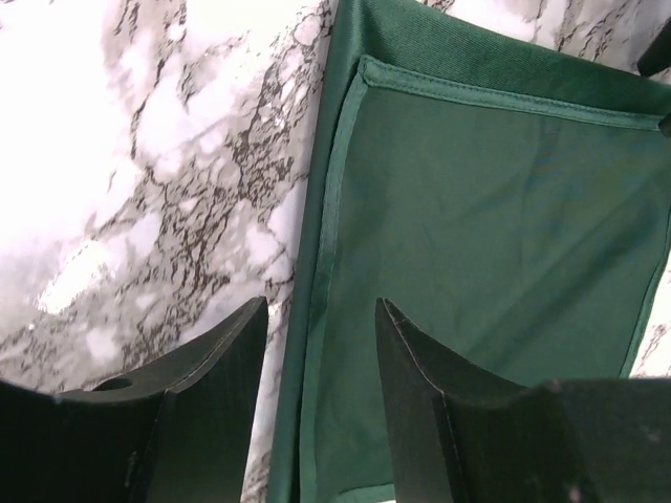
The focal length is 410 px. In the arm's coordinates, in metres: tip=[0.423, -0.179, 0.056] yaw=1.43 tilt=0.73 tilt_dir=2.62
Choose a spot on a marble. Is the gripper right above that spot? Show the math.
Marble: at (157, 117)
Spot straight below the gripper: (301, 286)
Error right in the picture ~ -0.051 m
Error up in the picture ~ 0.069 m
Picture right, in the arm's axes = (cos(yaw), sin(yaw)) = (cos(1.43), sin(1.43)) = (0.140, 0.990)
Picture up, in the arm's axes = (-sin(yaw), cos(yaw)) = (-0.990, 0.140)
Move = error right * picture right + error up * picture up = -0.051 * (0.140, 0.990) + 0.069 * (-0.990, 0.140) = (-0.075, -0.041) m
New position = tip + move = (0.423, -0.179) + (-0.075, -0.041) = (0.348, -0.220) m
Distance to move = sqrt((-0.075)**2 + (-0.041)**2) = 0.085 m
Lined up (within 0.02 m)? 0.085 >= 0.02, so no
